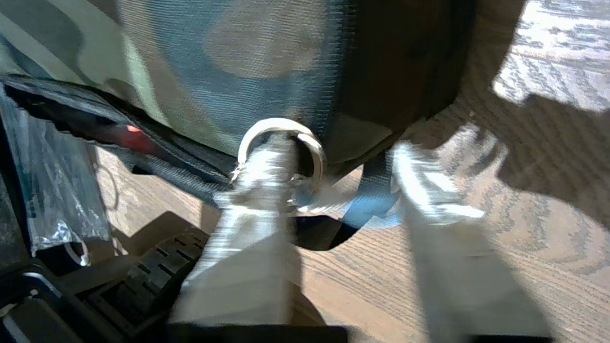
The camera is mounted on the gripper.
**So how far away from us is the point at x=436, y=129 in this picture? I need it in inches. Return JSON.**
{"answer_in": 10.5}

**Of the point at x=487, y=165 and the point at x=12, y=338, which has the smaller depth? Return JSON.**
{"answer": "point at x=487, y=165"}

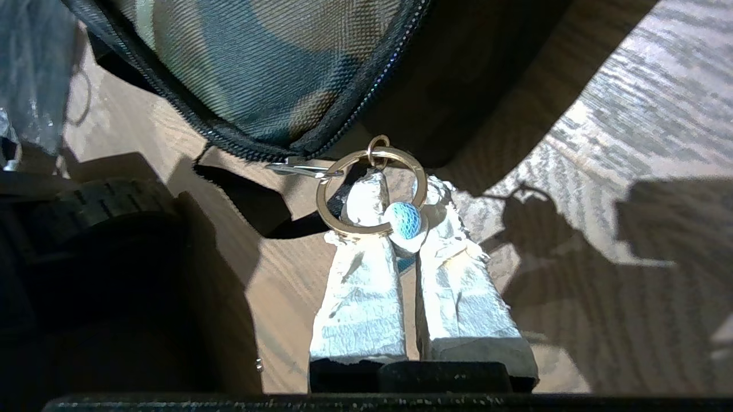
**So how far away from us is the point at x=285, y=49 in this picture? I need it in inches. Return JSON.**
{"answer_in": 4.9}

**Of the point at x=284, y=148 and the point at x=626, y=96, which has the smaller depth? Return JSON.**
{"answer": "point at x=284, y=148"}

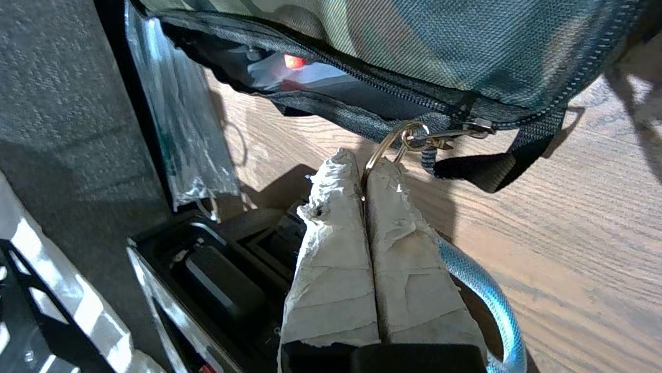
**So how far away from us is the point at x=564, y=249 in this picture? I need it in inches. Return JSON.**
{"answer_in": 12.9}

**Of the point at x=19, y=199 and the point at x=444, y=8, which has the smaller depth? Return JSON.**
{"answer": "point at x=444, y=8"}

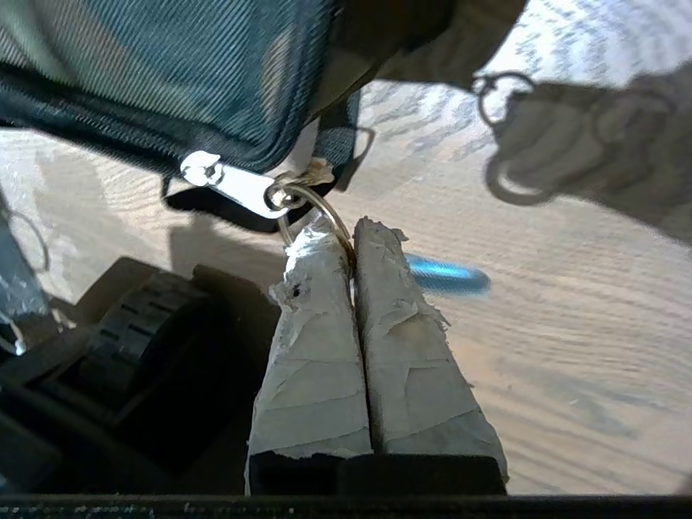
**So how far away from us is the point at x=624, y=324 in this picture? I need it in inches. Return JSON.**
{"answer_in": 11.3}

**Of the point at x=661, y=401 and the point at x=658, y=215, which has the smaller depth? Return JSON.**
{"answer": "point at x=658, y=215"}

